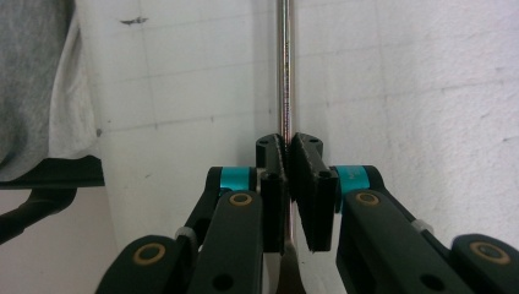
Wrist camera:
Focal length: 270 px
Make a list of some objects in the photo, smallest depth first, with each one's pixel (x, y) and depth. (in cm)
1. gray fabric: [33, 33]; 17.2 cm
2. gray fabric: [72, 134]; 21.7 cm

